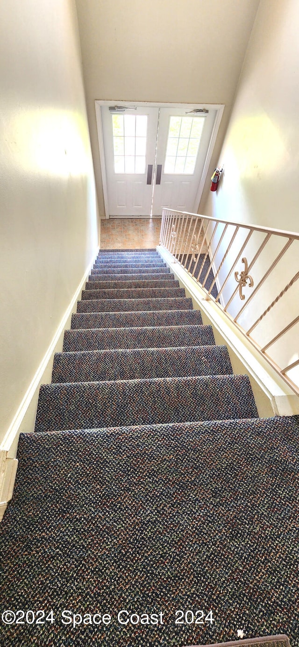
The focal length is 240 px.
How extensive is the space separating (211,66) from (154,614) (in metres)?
4.73

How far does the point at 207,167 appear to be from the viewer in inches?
162

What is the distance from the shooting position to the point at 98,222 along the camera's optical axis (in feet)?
14.5

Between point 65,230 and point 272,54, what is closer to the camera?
point 65,230

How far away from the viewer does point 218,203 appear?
3.87 meters

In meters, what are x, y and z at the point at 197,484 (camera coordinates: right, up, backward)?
(0.14, -0.46, -0.69)

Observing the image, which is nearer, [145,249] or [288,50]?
[288,50]

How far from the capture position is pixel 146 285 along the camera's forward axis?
2445 millimetres

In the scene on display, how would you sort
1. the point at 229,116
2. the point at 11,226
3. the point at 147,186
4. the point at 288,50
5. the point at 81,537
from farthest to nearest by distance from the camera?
the point at 147,186, the point at 229,116, the point at 288,50, the point at 11,226, the point at 81,537

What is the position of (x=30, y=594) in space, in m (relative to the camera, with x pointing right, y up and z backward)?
(-0.25, -0.57, -0.51)

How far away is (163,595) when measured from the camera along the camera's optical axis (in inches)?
20.4

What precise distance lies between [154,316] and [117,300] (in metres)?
0.44

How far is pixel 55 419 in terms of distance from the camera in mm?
944

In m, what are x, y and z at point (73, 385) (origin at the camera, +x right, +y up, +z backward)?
(-0.32, -0.26, -1.01)

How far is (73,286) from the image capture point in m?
1.96

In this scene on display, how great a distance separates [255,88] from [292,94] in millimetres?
1011

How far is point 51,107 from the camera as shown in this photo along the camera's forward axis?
145 centimetres

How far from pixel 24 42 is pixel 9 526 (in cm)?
174

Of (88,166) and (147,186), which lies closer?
(88,166)

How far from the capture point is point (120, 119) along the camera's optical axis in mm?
3646

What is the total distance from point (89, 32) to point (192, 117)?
5.27 feet

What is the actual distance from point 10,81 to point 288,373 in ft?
6.98

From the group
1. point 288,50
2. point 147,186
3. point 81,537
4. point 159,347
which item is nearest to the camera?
point 81,537
